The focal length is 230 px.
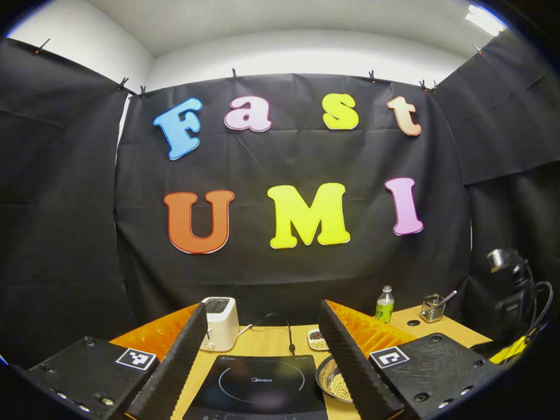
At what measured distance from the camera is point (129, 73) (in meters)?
1.13

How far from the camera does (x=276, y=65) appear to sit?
4.328 feet

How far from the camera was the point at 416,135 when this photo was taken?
931 millimetres

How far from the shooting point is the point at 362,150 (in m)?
0.93

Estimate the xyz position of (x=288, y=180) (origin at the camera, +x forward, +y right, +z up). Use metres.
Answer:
(0.900, 0.036, 0.137)

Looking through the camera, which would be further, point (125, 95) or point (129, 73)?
point (129, 73)

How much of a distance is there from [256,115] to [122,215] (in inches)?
31.34

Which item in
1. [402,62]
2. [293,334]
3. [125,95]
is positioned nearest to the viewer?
[293,334]

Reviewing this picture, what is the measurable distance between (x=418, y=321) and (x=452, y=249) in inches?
16.98

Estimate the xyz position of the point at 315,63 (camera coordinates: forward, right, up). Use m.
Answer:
(1.290, 0.284, 1.229)

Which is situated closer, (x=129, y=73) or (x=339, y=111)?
(x=339, y=111)

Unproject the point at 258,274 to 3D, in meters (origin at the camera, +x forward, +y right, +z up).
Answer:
(0.853, -0.083, -0.296)

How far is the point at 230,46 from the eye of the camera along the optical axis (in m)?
1.39

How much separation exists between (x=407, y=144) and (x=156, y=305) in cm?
145.7

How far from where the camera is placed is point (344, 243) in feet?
2.90

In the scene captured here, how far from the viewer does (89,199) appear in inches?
24.72

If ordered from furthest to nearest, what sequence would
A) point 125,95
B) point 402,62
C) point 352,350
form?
1. point 402,62
2. point 125,95
3. point 352,350

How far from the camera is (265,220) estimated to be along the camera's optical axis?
2.864ft

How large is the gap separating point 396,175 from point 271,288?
2.593 feet

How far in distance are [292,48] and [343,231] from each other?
1676mm

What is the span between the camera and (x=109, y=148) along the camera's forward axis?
735 millimetres

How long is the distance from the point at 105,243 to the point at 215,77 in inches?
42.42
